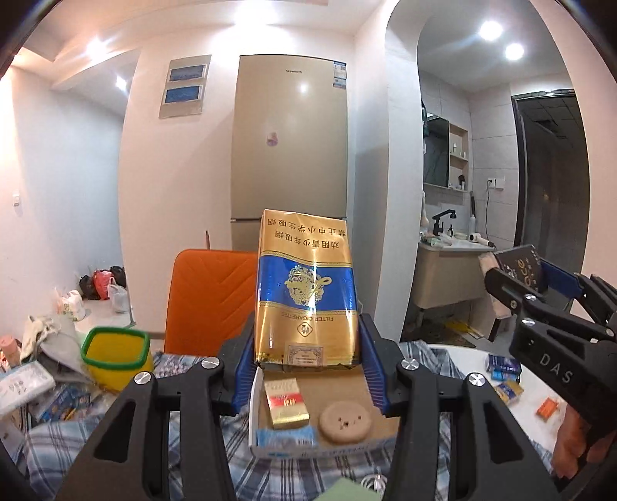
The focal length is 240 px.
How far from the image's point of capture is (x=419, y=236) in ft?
4.528

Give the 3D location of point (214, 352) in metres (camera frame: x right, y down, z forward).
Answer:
(-0.281, 0.290, 0.642)

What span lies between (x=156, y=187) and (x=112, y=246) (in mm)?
1976

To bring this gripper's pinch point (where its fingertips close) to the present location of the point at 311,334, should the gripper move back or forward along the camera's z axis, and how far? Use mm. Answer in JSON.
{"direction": "back", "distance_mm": 31}

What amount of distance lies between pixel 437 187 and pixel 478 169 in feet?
1.803

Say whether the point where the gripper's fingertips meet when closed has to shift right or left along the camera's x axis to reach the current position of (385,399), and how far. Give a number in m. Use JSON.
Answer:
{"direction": "right", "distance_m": 0.026}

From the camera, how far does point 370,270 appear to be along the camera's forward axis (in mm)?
1375

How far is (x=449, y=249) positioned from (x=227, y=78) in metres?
1.822

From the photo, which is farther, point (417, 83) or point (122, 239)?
point (122, 239)

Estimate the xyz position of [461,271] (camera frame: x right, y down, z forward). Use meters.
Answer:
(1.059, 0.100, 1.376)

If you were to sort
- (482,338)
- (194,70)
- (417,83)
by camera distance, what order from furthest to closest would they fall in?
(482,338)
(194,70)
(417,83)

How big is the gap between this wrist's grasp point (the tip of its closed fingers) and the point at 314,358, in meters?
0.037

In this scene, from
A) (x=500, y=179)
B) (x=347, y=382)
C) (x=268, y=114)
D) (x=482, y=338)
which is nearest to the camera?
(x=347, y=382)

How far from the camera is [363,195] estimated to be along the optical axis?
1432mm

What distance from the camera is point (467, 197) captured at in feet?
5.738

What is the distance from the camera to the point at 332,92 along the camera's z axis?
2.961ft

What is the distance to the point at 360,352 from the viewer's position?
101mm

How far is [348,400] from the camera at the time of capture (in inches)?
13.69

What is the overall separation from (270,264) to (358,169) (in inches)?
60.20

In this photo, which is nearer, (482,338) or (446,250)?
(446,250)

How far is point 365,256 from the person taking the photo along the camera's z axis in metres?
1.446

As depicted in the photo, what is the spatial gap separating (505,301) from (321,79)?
1.147 metres

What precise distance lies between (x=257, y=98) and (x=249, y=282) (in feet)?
2.600

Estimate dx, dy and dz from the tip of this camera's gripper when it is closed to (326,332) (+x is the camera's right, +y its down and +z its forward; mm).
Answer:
(9, -1, -29)

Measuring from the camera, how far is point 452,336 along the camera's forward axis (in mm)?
1680

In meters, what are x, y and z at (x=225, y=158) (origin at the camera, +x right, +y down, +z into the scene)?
(-0.519, -0.621, 1.342)

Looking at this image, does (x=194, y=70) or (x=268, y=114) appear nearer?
(x=268, y=114)
